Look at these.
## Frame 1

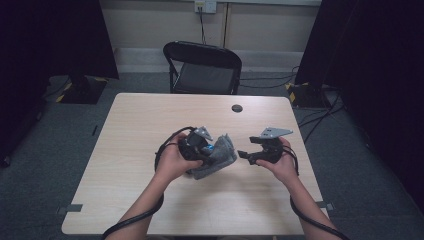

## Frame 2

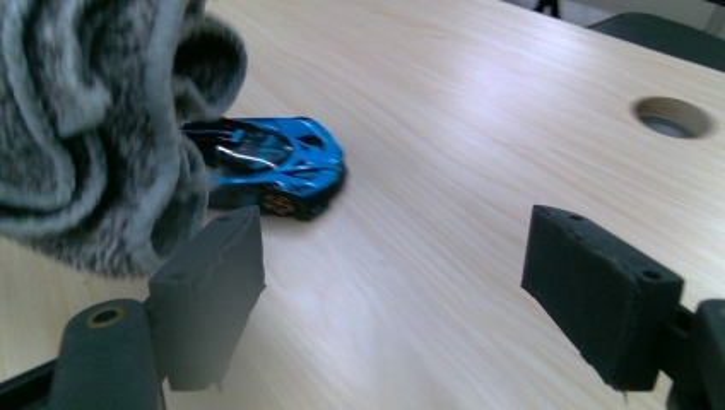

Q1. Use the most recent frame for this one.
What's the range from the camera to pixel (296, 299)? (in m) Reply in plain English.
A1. Maybe 0.187 meters.

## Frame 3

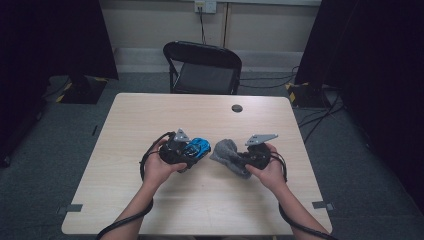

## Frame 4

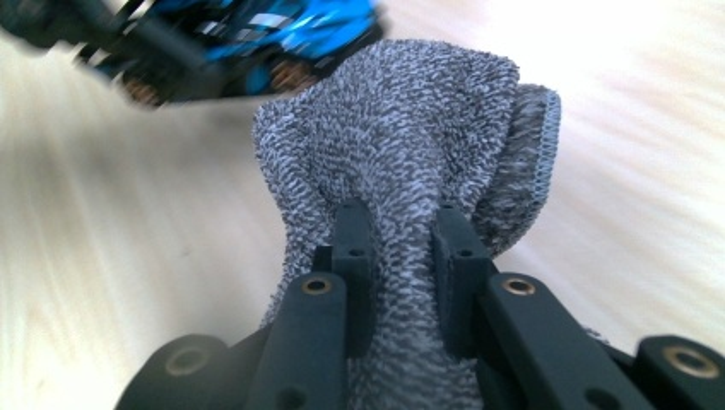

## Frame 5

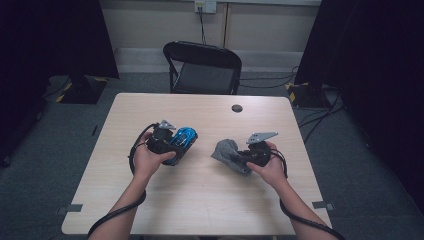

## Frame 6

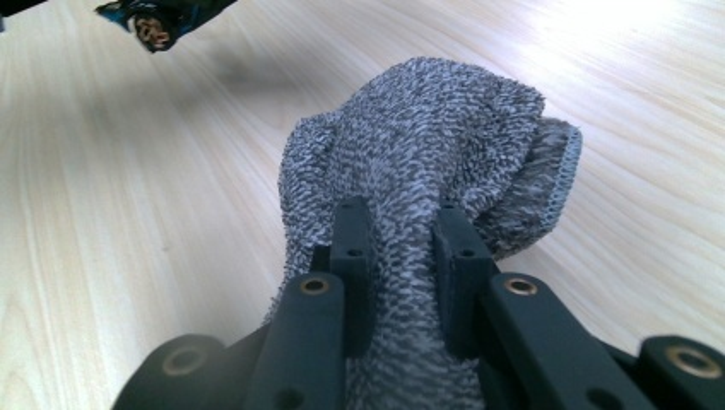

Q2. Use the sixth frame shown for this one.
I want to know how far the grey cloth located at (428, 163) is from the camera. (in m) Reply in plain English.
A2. 0.092 meters from the camera.

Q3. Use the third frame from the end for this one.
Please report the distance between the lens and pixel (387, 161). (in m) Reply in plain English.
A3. I'd say 0.098 meters.

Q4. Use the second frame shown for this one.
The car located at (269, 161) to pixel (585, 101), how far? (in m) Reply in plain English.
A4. It's about 0.234 meters.

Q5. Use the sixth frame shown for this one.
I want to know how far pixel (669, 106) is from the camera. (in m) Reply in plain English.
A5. Roughly 0.192 meters.

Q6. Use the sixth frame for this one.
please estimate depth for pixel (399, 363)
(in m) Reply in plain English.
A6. Its depth is about 0.075 meters.

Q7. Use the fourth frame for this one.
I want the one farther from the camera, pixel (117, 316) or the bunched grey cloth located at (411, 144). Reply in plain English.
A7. The more distant is pixel (117, 316).

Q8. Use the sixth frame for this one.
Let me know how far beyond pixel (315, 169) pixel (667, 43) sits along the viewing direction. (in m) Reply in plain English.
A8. The gap is 0.099 meters.

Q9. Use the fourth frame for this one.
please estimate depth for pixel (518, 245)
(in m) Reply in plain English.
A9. It's 0.174 meters away.

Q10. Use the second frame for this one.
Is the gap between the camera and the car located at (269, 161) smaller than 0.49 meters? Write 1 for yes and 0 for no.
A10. 1

